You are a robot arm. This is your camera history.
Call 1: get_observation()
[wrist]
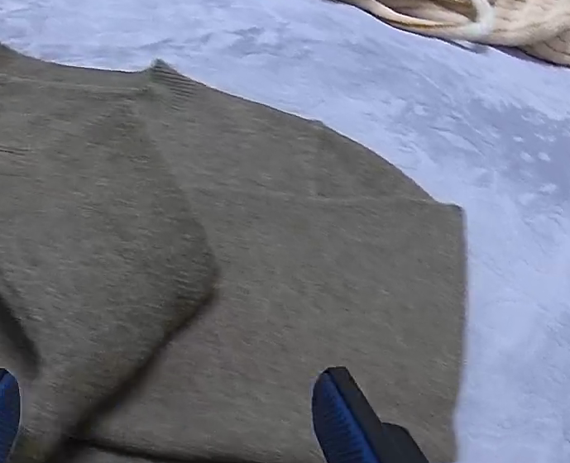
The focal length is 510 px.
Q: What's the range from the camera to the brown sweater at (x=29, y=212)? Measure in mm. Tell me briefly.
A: 159 mm.
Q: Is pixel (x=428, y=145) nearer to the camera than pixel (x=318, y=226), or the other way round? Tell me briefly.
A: That's pixel (x=318, y=226).
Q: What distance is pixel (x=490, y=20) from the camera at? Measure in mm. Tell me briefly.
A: Somewhere near 499 mm.
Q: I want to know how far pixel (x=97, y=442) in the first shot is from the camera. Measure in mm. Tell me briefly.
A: About 153 mm from the camera.
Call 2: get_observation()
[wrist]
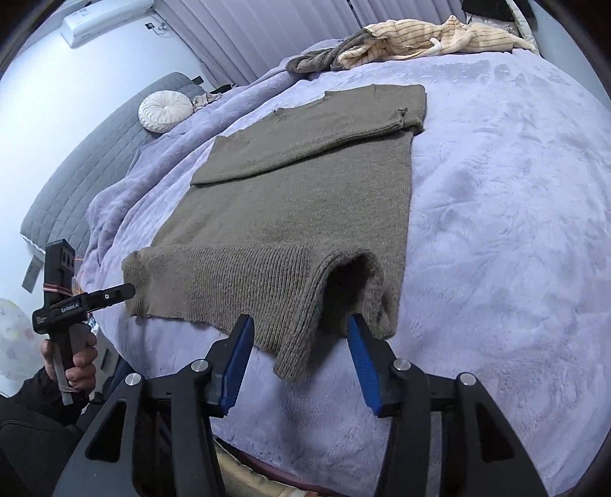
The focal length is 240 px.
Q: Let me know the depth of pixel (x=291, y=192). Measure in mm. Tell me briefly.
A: Around 244 mm.
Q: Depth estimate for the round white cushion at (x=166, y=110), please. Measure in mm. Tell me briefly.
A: Maybe 1101 mm.
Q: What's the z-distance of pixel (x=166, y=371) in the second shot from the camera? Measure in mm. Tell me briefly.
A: Its depth is about 204 mm.
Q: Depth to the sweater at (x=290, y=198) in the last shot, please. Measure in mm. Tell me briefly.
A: 238 mm, roughly.
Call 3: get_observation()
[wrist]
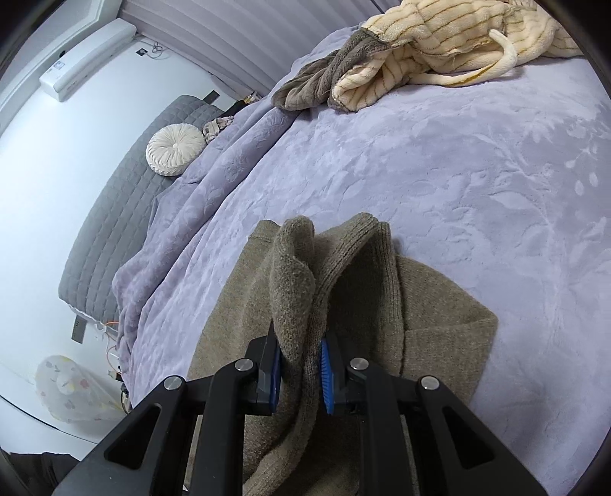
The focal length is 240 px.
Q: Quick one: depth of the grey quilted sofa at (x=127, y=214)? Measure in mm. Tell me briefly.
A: Its depth is about 1083 mm.
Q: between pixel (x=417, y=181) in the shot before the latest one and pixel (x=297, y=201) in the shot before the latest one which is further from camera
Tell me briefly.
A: Pixel (x=297, y=201) in the shot before the latest one, by depth.
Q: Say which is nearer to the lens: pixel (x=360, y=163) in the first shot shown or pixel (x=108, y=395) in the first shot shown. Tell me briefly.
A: Pixel (x=108, y=395) in the first shot shown is closer.
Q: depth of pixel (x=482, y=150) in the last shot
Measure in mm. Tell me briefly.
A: I'd say 135 mm.
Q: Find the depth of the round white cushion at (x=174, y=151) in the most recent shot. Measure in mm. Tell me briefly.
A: Looks like 1138 mm.
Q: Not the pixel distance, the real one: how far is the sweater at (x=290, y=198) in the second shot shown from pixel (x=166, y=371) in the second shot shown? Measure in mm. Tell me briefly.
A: That's roughly 229 mm.
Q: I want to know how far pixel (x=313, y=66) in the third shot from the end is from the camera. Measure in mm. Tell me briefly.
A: Close to 362 mm.
